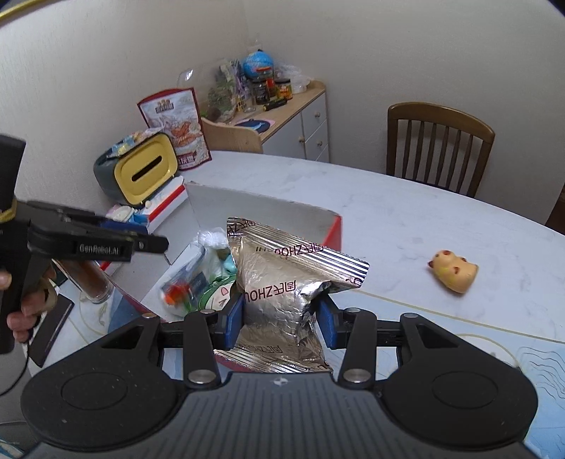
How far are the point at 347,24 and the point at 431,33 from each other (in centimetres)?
33.8

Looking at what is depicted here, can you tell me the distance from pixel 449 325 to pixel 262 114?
2.701 ft

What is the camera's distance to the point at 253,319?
0.397 feet

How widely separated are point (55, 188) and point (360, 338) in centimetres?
74.0

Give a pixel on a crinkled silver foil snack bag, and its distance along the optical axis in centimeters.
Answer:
(282, 282), 12.1 centimeters

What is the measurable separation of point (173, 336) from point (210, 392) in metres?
0.040

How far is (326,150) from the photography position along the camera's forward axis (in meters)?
1.222

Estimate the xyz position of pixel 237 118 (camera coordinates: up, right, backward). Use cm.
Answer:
(41.3, -14.4, -85.2)

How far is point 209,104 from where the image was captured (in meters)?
0.791

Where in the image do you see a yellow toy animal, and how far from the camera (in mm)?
[454,269], 311 mm

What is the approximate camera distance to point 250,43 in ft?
3.207

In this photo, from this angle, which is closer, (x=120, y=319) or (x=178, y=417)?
(x=178, y=417)

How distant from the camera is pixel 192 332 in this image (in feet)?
0.260

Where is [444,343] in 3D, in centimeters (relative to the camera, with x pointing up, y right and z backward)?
(-3.4, 5.3, -6.8)

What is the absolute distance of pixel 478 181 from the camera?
84.0 centimetres

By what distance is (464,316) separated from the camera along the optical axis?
0.302 m

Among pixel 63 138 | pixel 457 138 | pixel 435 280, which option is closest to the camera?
pixel 435 280

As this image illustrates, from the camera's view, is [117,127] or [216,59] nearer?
[117,127]

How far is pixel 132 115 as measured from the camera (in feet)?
2.090
